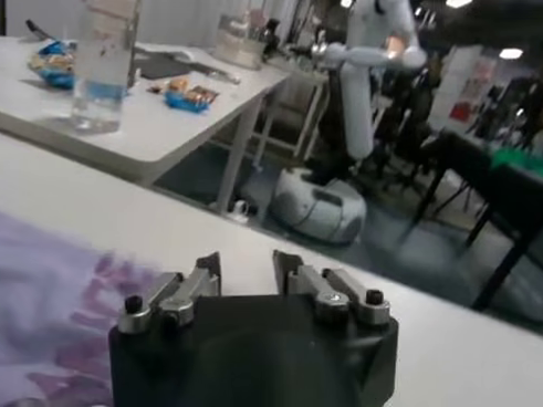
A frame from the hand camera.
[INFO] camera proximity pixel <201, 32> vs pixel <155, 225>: pixel <155, 225>
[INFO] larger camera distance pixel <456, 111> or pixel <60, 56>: pixel <456, 111>
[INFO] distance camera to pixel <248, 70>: 2.0 m
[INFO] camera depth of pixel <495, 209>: 2.0 m
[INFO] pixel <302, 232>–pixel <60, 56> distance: 1.6 m
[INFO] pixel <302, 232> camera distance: 2.1 m
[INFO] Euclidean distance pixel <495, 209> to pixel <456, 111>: 3.0 m
